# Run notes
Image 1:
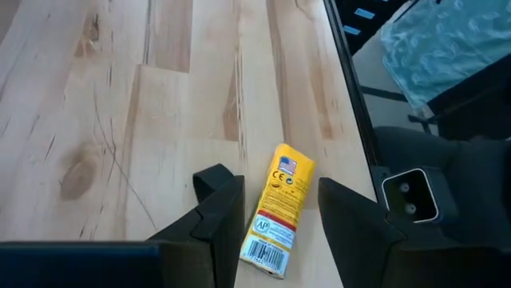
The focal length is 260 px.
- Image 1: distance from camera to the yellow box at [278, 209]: 19 centimetres.
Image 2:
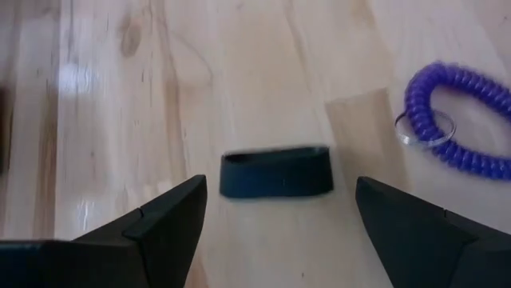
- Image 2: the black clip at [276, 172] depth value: 12 centimetres.
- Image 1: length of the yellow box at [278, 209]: 10 centimetres.
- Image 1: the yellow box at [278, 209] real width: 3 centimetres.
